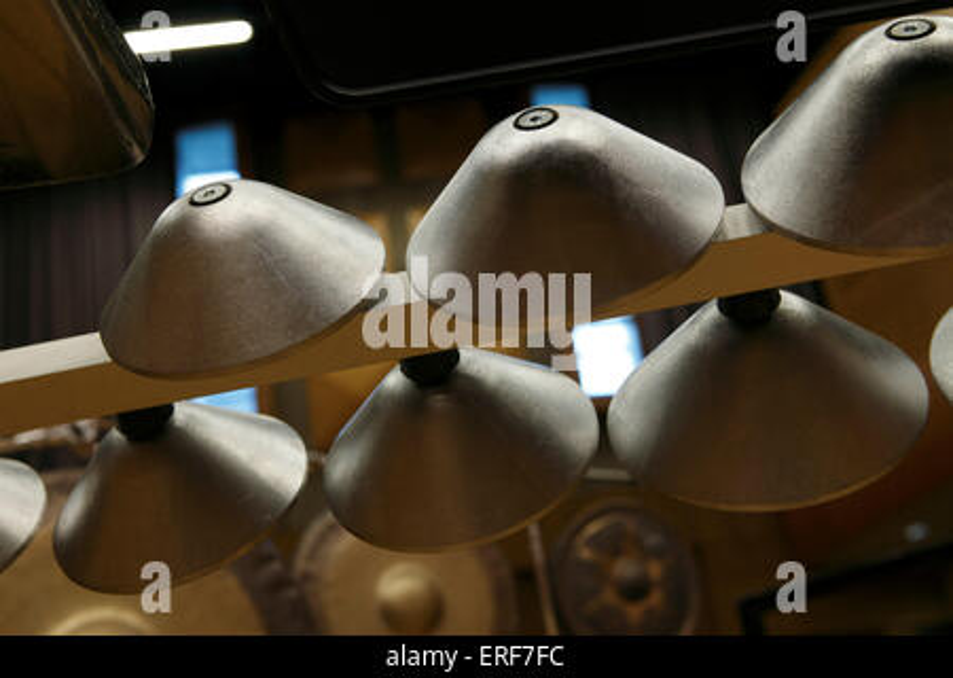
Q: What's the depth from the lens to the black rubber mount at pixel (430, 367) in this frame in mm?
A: In camera coordinates, the black rubber mount at pixel (430, 367) has a depth of 550 mm.
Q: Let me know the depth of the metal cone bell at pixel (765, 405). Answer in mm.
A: The distance between the lens and the metal cone bell at pixel (765, 405) is 515 mm.
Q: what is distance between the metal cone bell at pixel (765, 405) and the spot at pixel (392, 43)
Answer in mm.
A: The distance separating the metal cone bell at pixel (765, 405) and the spot at pixel (392, 43) is roughly 199 mm.
